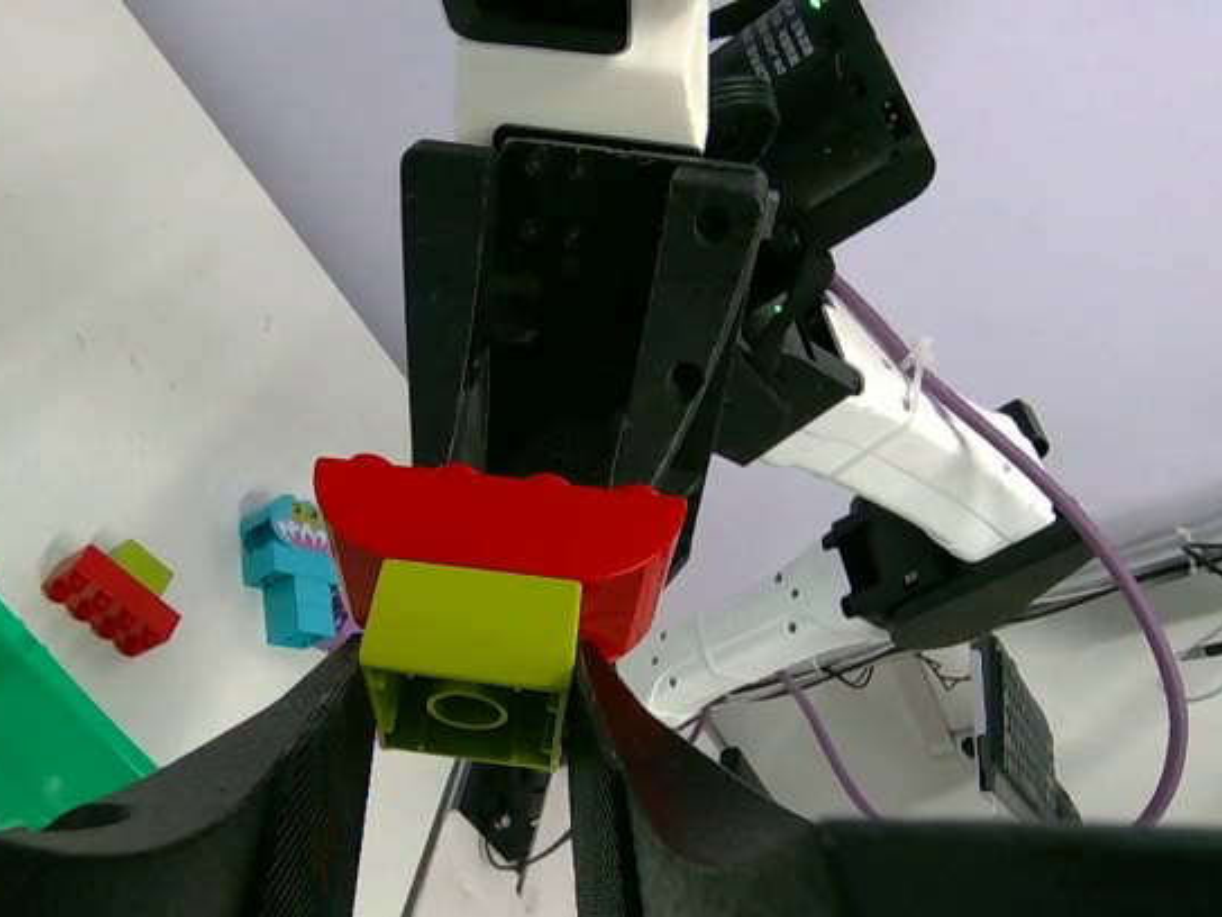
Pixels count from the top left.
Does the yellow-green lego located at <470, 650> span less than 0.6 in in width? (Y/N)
N

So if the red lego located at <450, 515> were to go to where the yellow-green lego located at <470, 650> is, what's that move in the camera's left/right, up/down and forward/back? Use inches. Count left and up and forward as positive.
(-0.1, -0.8, -0.5)

